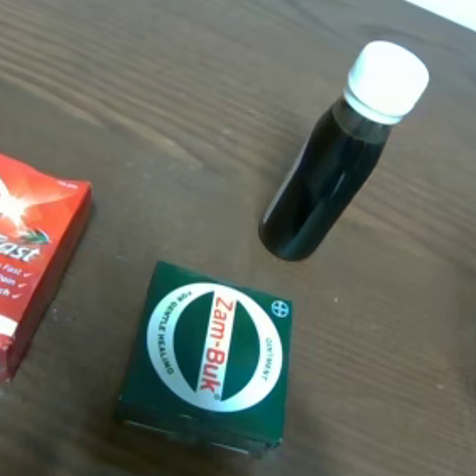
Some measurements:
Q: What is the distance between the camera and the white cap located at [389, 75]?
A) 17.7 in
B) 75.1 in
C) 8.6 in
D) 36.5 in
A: C) 8.6 in
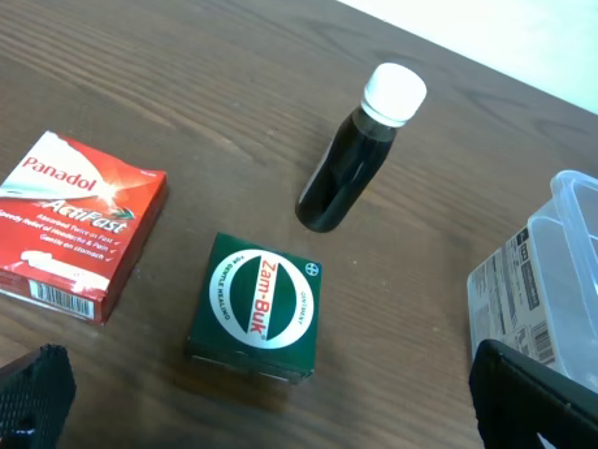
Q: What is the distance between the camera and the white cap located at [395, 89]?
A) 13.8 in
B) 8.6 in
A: B) 8.6 in
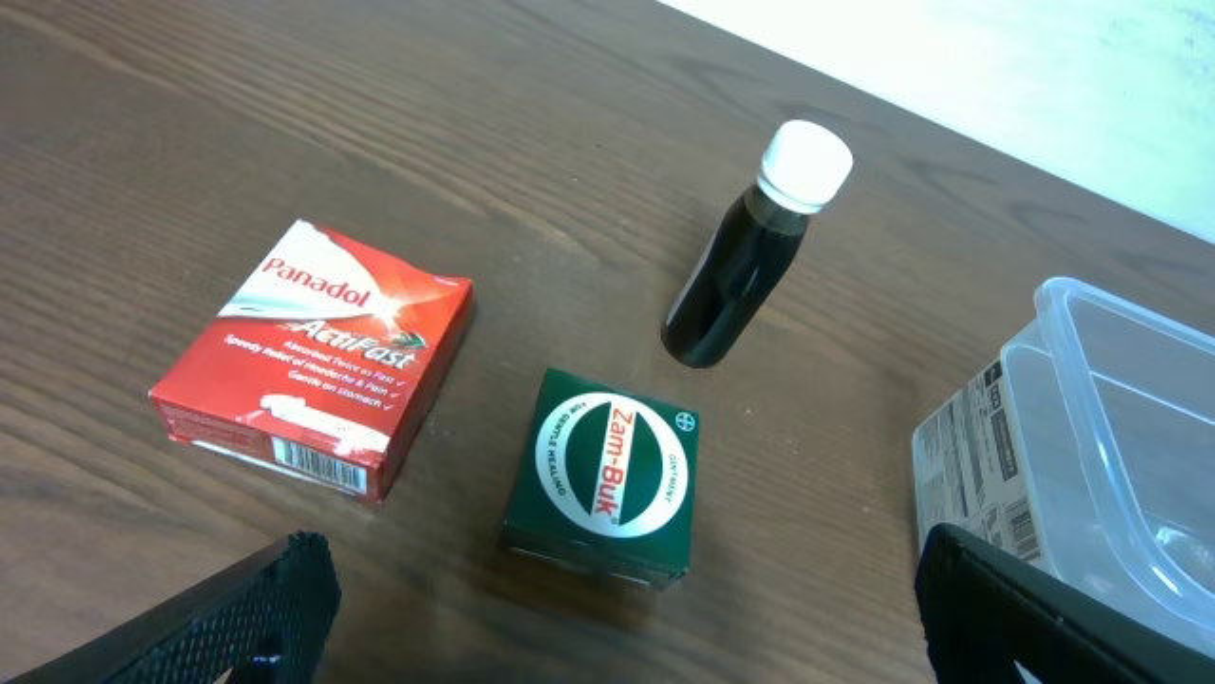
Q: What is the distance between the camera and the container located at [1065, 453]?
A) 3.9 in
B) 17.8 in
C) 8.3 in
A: C) 8.3 in
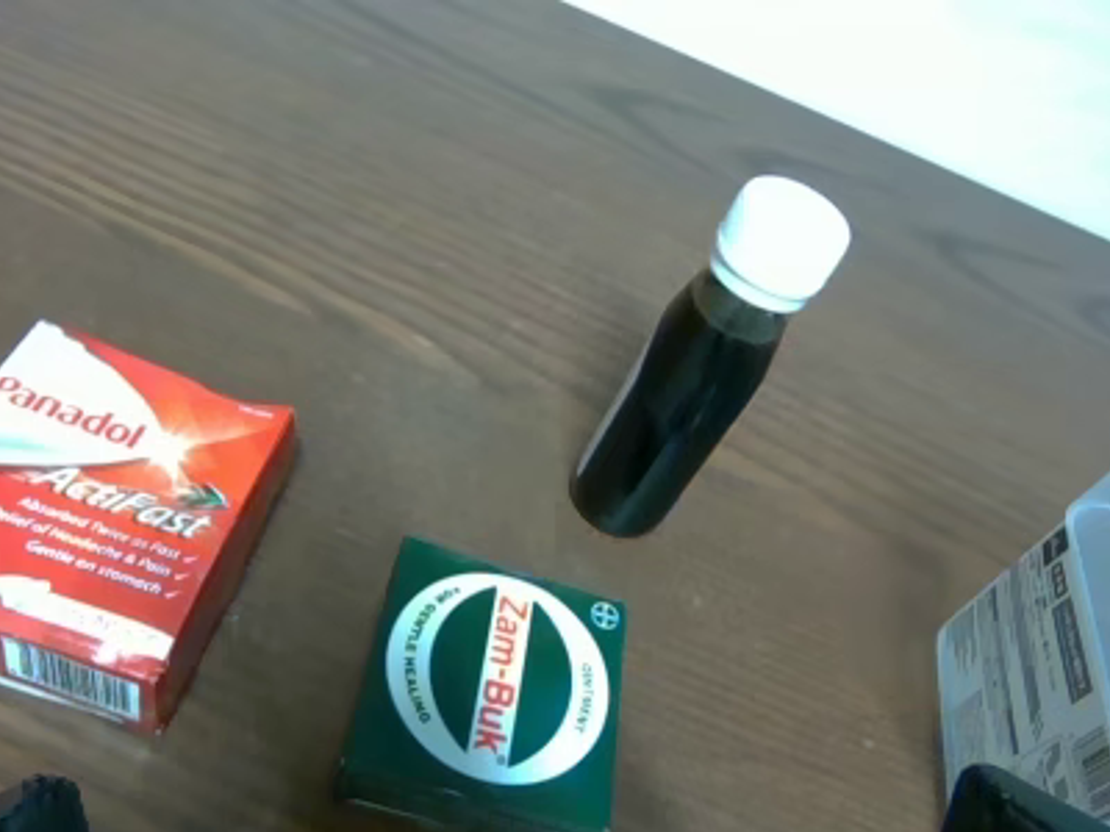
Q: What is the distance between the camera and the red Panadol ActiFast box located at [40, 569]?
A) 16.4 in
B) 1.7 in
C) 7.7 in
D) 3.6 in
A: C) 7.7 in
